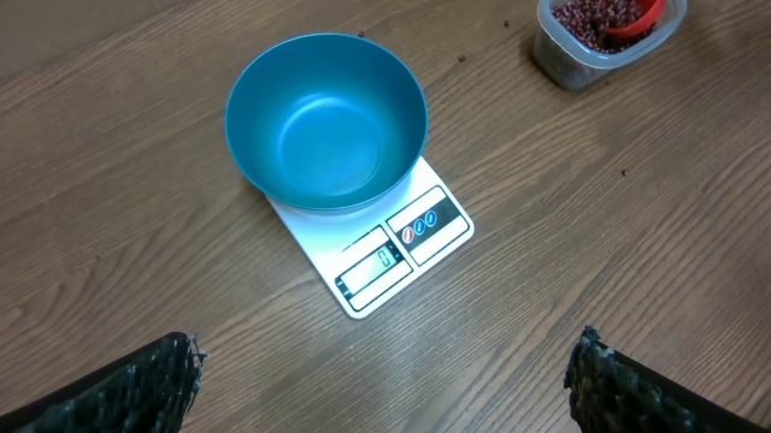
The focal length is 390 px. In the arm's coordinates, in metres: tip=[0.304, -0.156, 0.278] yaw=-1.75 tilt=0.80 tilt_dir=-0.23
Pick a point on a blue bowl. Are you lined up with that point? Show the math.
Blue bowl: pixel (328, 110)
Spot straight below the gripper: (366, 356)
Offset right in the picture ≈ -0.045 m
Offset up in the picture ≈ 0.233 m
Picture right, in the arm's axes = (cos(yaw), sin(yaw)) = (cos(-1.75), sin(-1.75)) = (-0.178, -0.984)
Picture up, in the arm's axes = (-sin(yaw), cos(yaw)) = (0.984, -0.178)
Move = offset right * picture right + offset up * picture up = -0.045 * (-0.178, -0.984) + 0.233 * (0.984, -0.178) = (0.237, 0.003) m
Target = tip + move = (0.304, -0.156) + (0.237, 0.003) = (0.541, -0.153) m
Length of the move = sqrt(0.237^2 + 0.003^2) = 0.237 m
Lined up (within 0.02 m)? 0.237 >= 0.02, so no
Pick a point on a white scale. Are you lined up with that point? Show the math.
White scale: pixel (374, 247)
Spot straight below the gripper: (366, 356)
Offset right in the picture ≈ 0.005 m
Offset up in the picture ≈ 0.098 m
Picture right, in the arm's axes = (cos(yaw), sin(yaw)) = (cos(-1.75), sin(-1.75)) = (-0.178, -0.984)
Picture up, in the arm's axes = (-sin(yaw), cos(yaw)) = (0.984, -0.178)
Move = offset right * picture right + offset up * picture up = 0.005 * (-0.178, -0.984) + 0.098 * (0.984, -0.178) = (0.096, -0.022) m
Target = tip + move = (0.304, -0.156) + (0.096, -0.022) = (0.400, -0.178) m
Length of the move = sqrt(0.096^2 + (-0.022)^2) = 0.098 m
Lined up (within 0.02 m)? 0.098 >= 0.02, so no
